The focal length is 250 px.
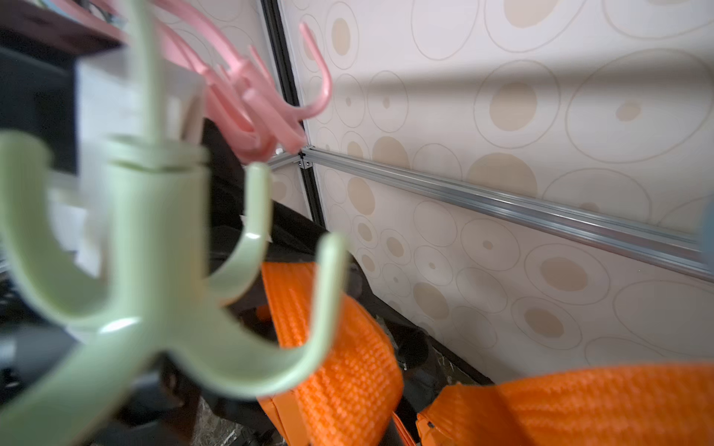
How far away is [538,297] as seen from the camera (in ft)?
1.406

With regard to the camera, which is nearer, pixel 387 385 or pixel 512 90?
pixel 387 385

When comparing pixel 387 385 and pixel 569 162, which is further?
pixel 569 162

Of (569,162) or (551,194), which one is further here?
(551,194)

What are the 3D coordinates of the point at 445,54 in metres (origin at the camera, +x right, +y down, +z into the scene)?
(0.132, -0.229, 0.367)

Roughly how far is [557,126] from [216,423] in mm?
819

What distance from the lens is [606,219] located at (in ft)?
1.007

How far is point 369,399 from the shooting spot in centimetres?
6.3

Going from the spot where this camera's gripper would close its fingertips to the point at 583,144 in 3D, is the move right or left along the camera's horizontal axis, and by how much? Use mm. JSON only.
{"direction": "right", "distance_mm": 273}

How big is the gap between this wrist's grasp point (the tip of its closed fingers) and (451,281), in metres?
0.524

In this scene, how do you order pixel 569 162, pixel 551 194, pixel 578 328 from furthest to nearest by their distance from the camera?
pixel 578 328, pixel 551 194, pixel 569 162

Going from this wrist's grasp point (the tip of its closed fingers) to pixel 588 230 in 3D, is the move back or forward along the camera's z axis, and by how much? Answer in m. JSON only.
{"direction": "forward", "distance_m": 0.220}

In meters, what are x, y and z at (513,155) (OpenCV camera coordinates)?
(0.227, -0.089, 0.360)

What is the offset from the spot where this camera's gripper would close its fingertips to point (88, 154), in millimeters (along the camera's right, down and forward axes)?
(-67, -66, -33)

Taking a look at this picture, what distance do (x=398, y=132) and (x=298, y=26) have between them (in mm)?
335

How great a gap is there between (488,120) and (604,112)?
0.124 meters

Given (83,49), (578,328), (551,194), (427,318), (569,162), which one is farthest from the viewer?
(427,318)

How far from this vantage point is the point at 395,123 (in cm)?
48.6

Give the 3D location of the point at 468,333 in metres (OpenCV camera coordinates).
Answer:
(0.268, 0.249, 0.594)

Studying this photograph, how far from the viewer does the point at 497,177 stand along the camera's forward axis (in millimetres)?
390

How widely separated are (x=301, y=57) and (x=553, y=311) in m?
0.712

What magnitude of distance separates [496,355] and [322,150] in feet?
2.085

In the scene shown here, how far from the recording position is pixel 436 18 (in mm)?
354

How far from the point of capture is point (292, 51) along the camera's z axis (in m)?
0.617

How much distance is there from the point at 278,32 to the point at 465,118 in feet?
1.639

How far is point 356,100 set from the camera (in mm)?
535

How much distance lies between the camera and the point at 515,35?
0.301 meters
